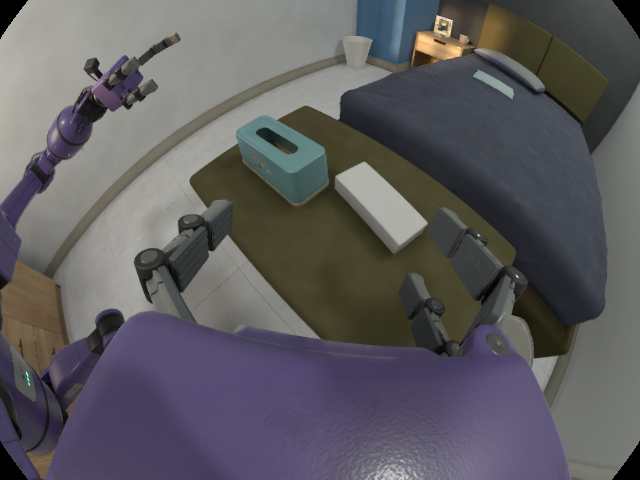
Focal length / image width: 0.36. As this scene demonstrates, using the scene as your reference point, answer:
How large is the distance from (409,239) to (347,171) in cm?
19.1

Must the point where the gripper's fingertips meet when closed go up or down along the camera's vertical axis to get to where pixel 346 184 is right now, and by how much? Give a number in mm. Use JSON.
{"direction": "up", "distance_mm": 108}

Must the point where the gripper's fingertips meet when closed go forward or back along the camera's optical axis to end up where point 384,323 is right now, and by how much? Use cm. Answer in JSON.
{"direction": "forward", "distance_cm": 21.8}

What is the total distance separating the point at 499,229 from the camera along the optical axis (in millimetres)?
531

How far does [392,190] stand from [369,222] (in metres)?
0.08

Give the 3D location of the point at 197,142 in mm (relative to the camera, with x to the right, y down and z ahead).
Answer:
(-841, -669, 1309)

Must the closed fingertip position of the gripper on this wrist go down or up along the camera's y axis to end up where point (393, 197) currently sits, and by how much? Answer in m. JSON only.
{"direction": "up", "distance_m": 0.081}

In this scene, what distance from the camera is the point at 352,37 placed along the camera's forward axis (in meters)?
1.60

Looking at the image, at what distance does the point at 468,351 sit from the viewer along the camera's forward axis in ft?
0.12

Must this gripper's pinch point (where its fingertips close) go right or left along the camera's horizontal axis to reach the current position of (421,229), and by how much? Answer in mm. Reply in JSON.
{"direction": "right", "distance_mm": 187}

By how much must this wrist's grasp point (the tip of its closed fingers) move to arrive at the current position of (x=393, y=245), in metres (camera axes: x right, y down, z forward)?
(0.129, 0.014, 0.255)

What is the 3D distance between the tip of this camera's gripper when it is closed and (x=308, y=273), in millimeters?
274

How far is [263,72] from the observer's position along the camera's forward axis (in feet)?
4.62

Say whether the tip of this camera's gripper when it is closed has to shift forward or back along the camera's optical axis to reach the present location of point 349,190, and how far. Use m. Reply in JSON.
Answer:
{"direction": "forward", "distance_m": 0.295}

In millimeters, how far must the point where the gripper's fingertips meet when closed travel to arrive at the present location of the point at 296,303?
272

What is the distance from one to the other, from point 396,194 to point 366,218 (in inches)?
3.12

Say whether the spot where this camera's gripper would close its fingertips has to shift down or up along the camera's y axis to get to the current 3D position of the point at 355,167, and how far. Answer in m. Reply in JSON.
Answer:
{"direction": "up", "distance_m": 0.152}

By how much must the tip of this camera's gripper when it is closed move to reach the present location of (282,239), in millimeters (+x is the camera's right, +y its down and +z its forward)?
(-80, 2, 298)

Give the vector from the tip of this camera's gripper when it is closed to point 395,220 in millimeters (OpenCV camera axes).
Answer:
(135, -33, 260)

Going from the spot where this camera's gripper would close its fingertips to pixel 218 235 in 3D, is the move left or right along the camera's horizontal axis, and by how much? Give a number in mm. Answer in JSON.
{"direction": "left", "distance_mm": 64}
